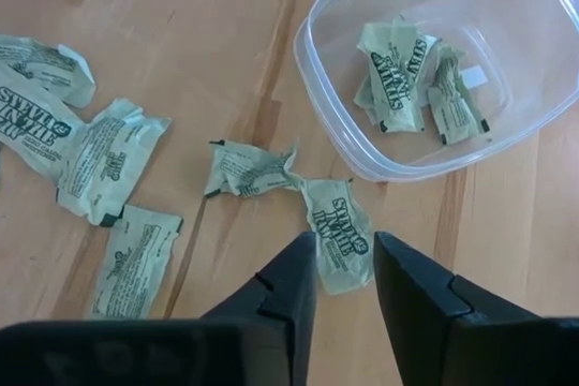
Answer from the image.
[request] Are you pointing at the packet located at column 339, row 241 closely enough that the miss is under 1 centimeter? True or false?
[reply] False.
[request] Work out how the tool tip must move in its own frame to touch the bin located at column 536, row 80. Use cm. A rough figure will do. Number only. Use signs: + is right and up and forward.
[reply] 12, 4, 13
[request] How far ahead along the tool axis is the packet located at column 339, row 241 from the TCP? Use cm. A rough figure will do. Number only.
[reply] 5
